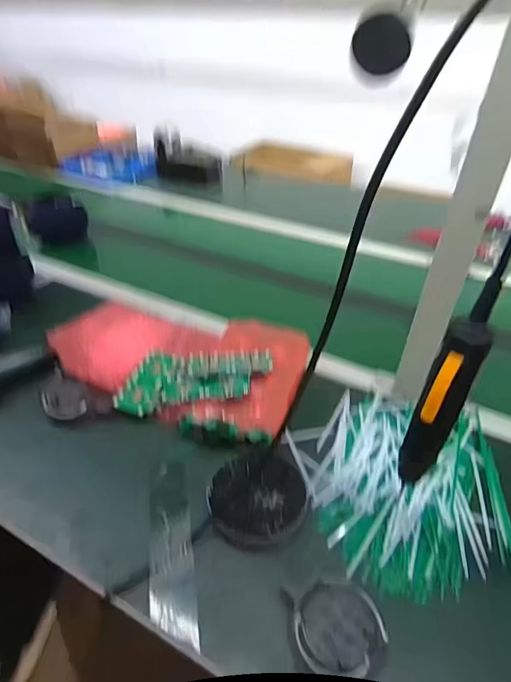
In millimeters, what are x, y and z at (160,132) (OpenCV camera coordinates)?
(-286, -630, 1256)

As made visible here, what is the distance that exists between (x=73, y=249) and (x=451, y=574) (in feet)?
3.46

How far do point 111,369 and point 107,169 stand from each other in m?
0.94

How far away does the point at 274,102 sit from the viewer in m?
2.16

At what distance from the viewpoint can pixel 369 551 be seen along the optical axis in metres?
0.44

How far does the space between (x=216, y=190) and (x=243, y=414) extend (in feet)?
3.19

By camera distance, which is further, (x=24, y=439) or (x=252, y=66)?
(x=252, y=66)

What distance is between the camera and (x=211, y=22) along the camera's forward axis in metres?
1.97

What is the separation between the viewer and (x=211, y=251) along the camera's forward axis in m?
1.08

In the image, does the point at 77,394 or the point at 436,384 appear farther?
the point at 77,394

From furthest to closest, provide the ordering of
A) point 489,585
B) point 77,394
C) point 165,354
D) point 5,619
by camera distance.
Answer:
point 5,619
point 165,354
point 77,394
point 489,585

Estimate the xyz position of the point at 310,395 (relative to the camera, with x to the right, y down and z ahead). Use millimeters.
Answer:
(83, 83, 632)

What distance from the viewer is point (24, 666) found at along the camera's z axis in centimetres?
44.4

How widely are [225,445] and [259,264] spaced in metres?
0.66

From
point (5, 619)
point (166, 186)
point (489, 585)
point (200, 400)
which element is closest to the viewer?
point (489, 585)

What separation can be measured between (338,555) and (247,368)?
0.25 metres

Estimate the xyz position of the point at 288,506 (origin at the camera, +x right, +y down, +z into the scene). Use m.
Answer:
(0.036, 0.185, 0.465)

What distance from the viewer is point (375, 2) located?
15.88 inches

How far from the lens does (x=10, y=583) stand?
2.860 ft

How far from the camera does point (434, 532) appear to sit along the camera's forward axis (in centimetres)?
45.2

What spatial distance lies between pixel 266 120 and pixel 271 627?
2420 millimetres

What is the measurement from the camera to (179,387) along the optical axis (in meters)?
0.56

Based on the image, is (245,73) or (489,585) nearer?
(489,585)
